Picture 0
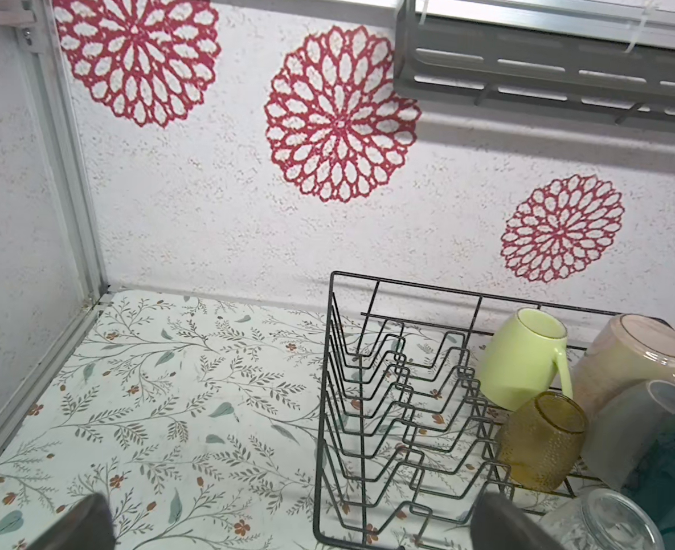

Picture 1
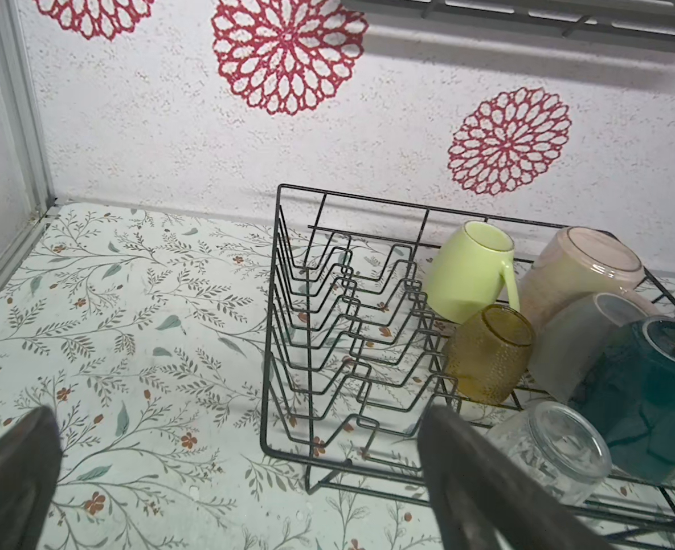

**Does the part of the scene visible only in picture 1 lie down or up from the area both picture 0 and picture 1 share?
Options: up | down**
down

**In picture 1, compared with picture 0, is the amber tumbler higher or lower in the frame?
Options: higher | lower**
higher

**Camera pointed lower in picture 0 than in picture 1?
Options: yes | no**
no

